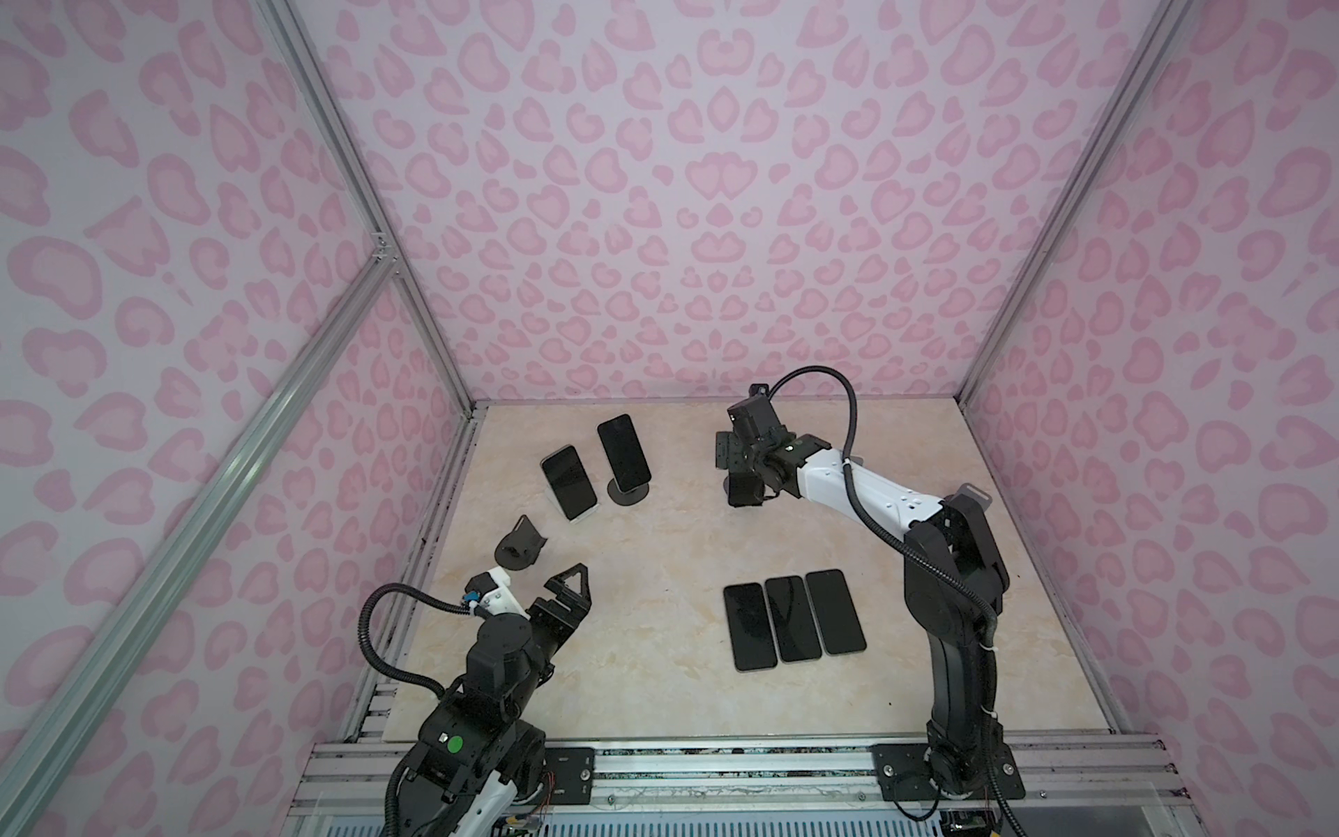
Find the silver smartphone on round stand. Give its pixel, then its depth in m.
(625, 455), 0.987 m
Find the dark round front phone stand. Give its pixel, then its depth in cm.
(519, 549), 92.2 cm
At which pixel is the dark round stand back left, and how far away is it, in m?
(625, 497), 1.050 m
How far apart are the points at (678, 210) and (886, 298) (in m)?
0.459
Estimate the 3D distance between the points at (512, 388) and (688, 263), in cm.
52.3
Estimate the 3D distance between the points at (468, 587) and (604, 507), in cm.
38.9
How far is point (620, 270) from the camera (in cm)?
101.4
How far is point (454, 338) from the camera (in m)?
1.120
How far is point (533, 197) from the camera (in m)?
0.904
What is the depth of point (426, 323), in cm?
105.3
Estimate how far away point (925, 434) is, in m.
1.191
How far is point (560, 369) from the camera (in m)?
1.187
